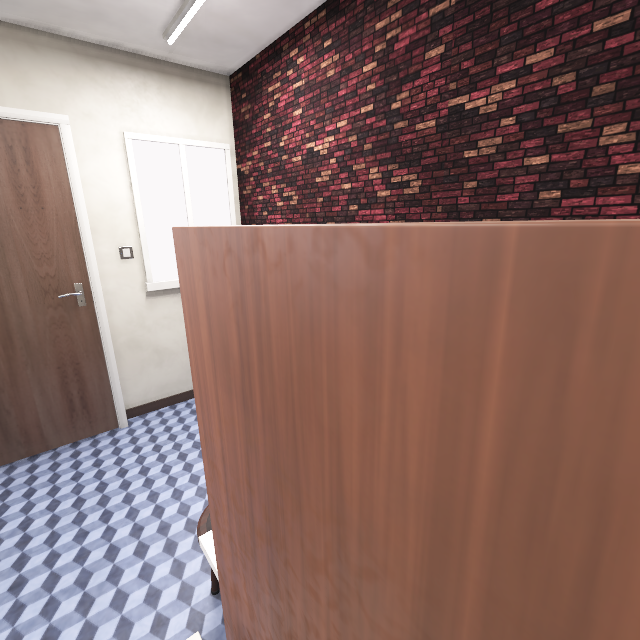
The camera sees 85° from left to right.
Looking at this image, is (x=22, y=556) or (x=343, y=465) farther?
(x=22, y=556)

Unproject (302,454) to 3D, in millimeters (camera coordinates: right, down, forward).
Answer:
(-15, 113, 295)

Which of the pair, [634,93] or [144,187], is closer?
[634,93]

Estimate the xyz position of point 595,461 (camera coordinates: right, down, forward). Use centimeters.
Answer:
(9.9, 5.1, 12.6)

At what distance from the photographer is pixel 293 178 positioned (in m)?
2.266

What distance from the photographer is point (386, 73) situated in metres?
1.583

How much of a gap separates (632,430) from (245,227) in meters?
0.274

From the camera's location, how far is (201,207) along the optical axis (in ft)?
8.891

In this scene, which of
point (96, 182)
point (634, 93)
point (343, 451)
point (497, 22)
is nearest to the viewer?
point (343, 451)

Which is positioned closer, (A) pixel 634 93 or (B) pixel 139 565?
(A) pixel 634 93

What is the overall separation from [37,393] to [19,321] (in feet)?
1.550

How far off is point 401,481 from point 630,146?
129.9 centimetres

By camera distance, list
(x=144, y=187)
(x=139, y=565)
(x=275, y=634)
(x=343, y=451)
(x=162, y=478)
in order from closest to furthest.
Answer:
(x=343, y=451) → (x=275, y=634) → (x=139, y=565) → (x=162, y=478) → (x=144, y=187)

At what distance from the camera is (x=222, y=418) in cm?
44.0

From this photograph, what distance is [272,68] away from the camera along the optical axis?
2.224 m

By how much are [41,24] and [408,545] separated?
292.3cm

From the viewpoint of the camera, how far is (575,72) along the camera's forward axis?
1067mm

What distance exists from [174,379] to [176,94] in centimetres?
211.4

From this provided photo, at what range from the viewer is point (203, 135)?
262.7 centimetres

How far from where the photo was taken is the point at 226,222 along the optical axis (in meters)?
2.856

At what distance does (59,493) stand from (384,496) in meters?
2.436

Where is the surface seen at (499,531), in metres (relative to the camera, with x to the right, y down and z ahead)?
(0.083, 0.097, 0.161)

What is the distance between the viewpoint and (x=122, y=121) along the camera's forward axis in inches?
90.58
